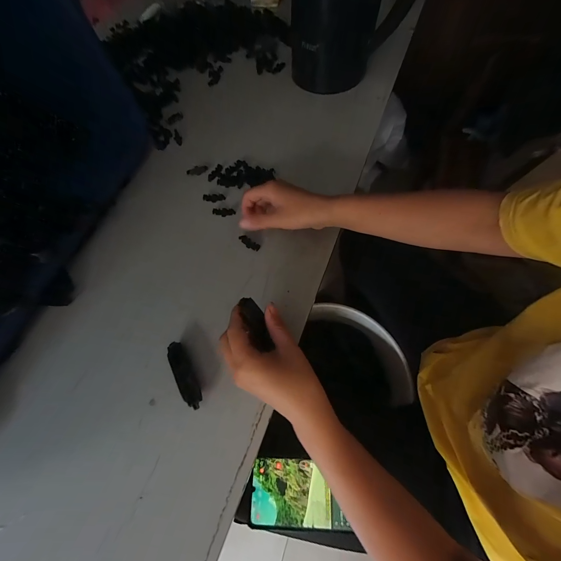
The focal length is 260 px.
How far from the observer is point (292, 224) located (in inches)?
12.97

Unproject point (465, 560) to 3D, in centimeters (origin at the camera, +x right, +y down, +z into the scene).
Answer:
(15.9, 24.0, 22.1)

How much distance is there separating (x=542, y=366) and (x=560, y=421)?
0.044m

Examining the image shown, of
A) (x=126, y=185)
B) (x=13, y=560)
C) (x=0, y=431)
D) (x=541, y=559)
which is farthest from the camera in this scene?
(x=126, y=185)

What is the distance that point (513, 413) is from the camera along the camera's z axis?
0.241 meters

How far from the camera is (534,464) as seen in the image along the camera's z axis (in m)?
0.210

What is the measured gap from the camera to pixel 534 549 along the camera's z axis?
20.4 cm

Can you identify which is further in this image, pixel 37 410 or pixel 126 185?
pixel 126 185

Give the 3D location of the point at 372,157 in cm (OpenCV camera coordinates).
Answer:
(34.9, -46.8, 97.8)

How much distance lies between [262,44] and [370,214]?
556 millimetres

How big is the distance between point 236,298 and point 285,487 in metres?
0.261

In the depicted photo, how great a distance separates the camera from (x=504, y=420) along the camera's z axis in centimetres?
24.5

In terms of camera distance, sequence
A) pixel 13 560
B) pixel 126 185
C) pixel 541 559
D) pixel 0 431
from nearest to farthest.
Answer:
pixel 541 559, pixel 13 560, pixel 0 431, pixel 126 185

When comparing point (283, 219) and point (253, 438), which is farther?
point (283, 219)

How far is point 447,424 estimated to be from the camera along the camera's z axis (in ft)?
1.182

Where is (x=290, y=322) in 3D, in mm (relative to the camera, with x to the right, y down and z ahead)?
(13, 54, 329)

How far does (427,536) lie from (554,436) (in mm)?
139

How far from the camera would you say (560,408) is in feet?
0.705

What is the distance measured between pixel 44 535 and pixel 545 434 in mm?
470

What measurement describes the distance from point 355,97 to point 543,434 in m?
0.581

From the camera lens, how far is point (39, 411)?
0.309m

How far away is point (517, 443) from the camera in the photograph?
228 mm
